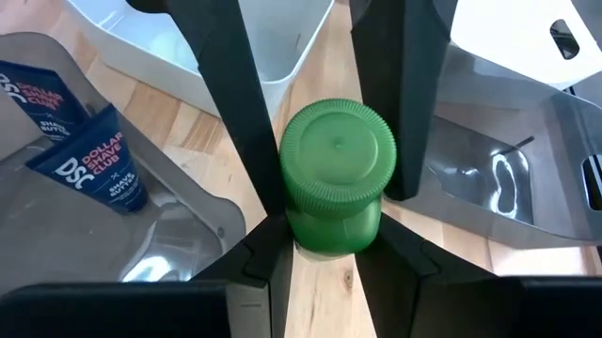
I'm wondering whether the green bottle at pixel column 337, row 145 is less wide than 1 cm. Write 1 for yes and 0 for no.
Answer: 0
